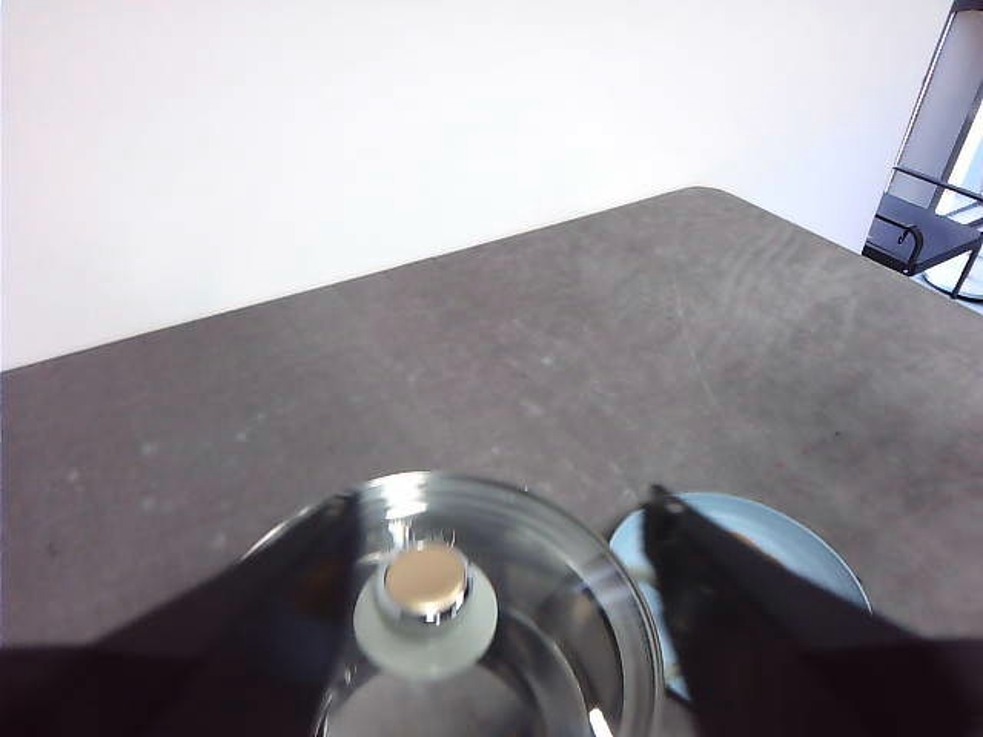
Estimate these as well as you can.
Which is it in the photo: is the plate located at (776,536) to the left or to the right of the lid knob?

Right.

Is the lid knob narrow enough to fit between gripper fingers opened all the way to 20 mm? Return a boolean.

False

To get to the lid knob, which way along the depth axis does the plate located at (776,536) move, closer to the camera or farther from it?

Closer.

